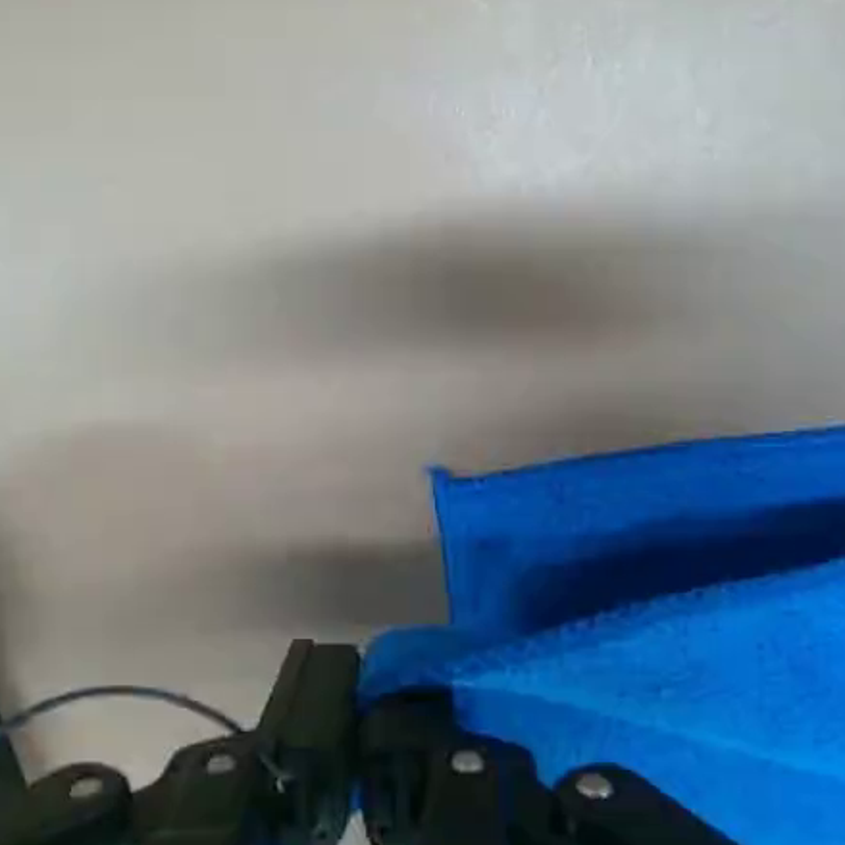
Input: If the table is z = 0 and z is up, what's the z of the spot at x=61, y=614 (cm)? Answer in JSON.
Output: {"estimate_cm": 0.0}
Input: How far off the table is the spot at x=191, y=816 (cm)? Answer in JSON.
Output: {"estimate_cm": 12.9}
